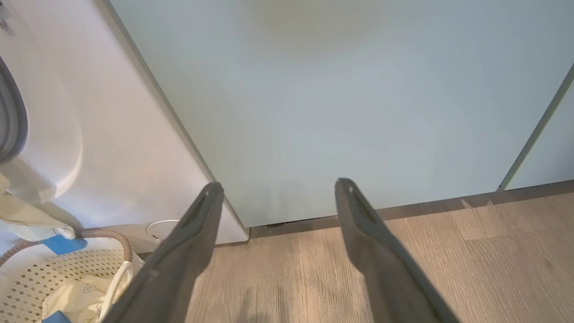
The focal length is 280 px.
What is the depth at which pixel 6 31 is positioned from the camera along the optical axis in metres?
0.219

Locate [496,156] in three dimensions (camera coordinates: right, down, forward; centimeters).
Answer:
(29.1, -0.7, 37.5)

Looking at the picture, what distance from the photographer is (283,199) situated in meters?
0.416

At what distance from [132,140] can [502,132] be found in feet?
1.480

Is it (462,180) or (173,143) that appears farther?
(462,180)

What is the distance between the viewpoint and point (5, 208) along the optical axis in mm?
359

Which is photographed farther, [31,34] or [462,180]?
[462,180]

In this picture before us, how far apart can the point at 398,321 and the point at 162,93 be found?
0.903ft

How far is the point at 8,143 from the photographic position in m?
0.320

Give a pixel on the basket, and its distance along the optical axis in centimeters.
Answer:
(34,277), 49.2 centimeters

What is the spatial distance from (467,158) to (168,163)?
15.77 inches

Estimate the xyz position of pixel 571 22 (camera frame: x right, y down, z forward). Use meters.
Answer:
(0.262, -0.128, 0.235)

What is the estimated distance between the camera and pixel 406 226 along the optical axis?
1.708ft

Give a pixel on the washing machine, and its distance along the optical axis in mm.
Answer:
(108, 121), 281 mm

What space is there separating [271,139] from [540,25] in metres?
0.280

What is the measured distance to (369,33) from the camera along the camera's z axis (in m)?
0.231

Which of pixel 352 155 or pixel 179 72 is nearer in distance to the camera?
pixel 179 72

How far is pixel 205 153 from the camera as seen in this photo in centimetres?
32.8

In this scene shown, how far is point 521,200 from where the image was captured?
20.31 inches
